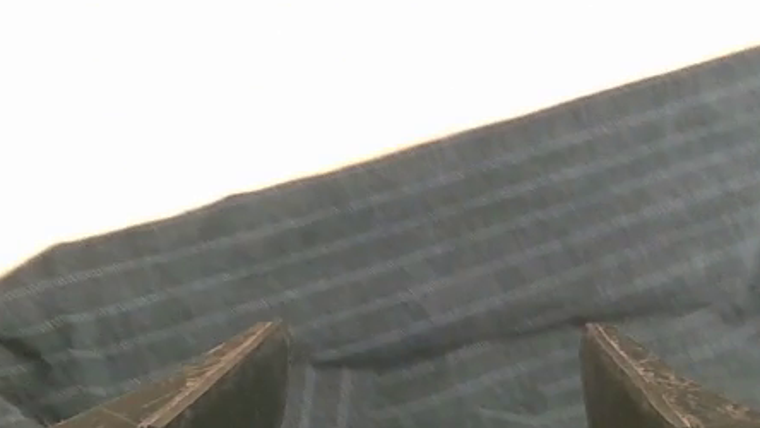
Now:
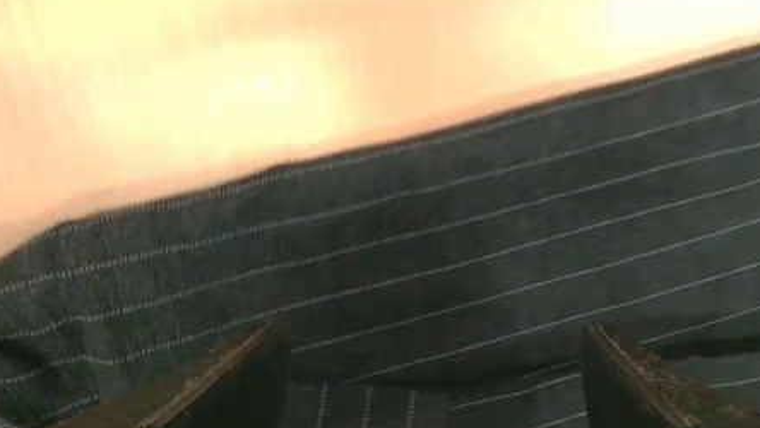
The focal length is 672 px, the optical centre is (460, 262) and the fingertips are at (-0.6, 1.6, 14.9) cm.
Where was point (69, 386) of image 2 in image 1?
[58, 376]
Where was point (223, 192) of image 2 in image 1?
[188, 217]
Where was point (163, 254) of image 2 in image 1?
[140, 263]
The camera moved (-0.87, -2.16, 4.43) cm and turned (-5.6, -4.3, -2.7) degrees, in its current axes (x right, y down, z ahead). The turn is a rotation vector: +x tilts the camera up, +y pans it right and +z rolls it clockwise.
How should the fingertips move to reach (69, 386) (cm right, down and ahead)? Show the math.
Same point in image 1: (58, 376)
Lens distortion: small
Corrected for the turn = (58, 376) rotated by (5.6, 4.3, 2.7) degrees = (124, 289)
Shift in y = 289 - 386 = -97 px
Pixels from centre = 289 - 262 = 27 px
Depth = (focal length × move down - pixels from centre × move ahead) / shift = (672 × (-2.16) - 27 × 4.43) / (-97) = (-1451.52 - 119.61) / (-97) = -1571.13 / (-97) = 16.2 cm
Right of the camera = (x - centre x) × depth / focal length = (69 - 460) × 16.2 / 672 = -9.4 cm
Down from the camera = (y - centre y) × depth / focal length = (386 - 262) × 16.2 / 672 = 3.0 cm
From the fingertips = (right, down, depth) - fingertips = (-9.4, 3.0, 16.2) - (-0.6, 1.6, 14.9) = (-8.8, 1.4, 1.3) cm
Would the fingertips close on that exact spot? no
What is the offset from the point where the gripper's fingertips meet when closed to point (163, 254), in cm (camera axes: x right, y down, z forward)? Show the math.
Same point in image 1: (140, 263)
Lens distortion: small
Corrected for the turn = (140, 263) rotated by (5.6, 4.3, 2.7) degrees = (200, 185)
Shift in y = 185 - 254 = -69 px
Pixels from centre = 185 - 262 = -77 px
Depth = (focal length × move down - pixels from centre × move ahead) / shift = (672 × (-2.16) - (-77) × 4.43) / (-69) = (-1451.52 - (-341.11)) / (-69) = -1110.41 / (-69) = 16.1 cm
Right of the camera = (x - centre x) × depth / focal length = (163 - 460) × 16.1 / 672 = -7.1 cm
Down from the camera = (y - centre y) × depth / focal length = (254 - 262) × 16.1 / 672 = -0.2 cm
From the fingertips = (right, down, depth) - fingertips = (-7.1, -0.2, 16.1) - (-0.6, 1.6, 14.9) = (-6.5, -1.8, 1.2) cm
Would the fingertips close on that exact spot? no
